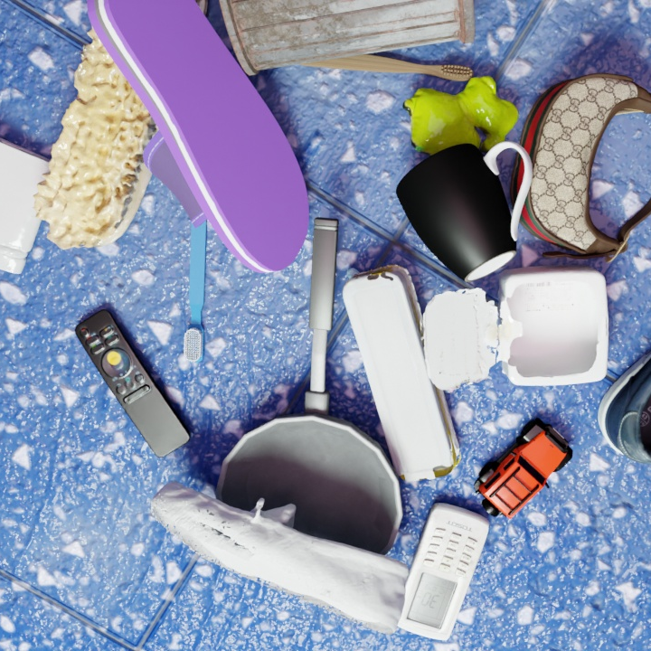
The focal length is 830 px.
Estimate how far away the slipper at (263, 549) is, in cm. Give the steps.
Edge pixels: (154, 495), (403, 598)
True size across the line of sight ≈ 24.3 cm
Size in the image = sqrt((403 - 154)^2 + (598 - 495)^2) = 269 px
Distance from the camera = focal length * true size / size in the image = 830 * 24.3 / 269 = 75.0 cm
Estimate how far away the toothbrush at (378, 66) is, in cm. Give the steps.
Edge pixels: (309, 63), (470, 78)
True size across the line of sight ≈ 14.7 cm
Size in the image = sqrt((470 - 309)^2 + (78 - 63)^2) = 162 px
Distance from the camera = focal length * true size / size in the image = 830 * 14.7 / 162 = 75.3 cm
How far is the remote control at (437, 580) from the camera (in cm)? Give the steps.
Edge pixels: (464, 508), (420, 634)
True size across the line of sight ≈ 13.3 cm
Size in the image = sqrt((464 - 420)^2 + (634 - 508)^2) = 133 px
Distance from the camera = focal length * true size / size in the image = 830 * 13.3 / 133 = 83.0 cm
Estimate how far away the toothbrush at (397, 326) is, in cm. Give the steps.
Edge pixels: (372, 270), (405, 400)
True size across the line of sight ≈ 12.8 cm
Size in the image = sqrt((405 - 372)^2 + (400 - 270)^2) = 134 px
Distance from the camera = focal length * true size / size in the image = 830 * 12.8 / 134 = 79.3 cm
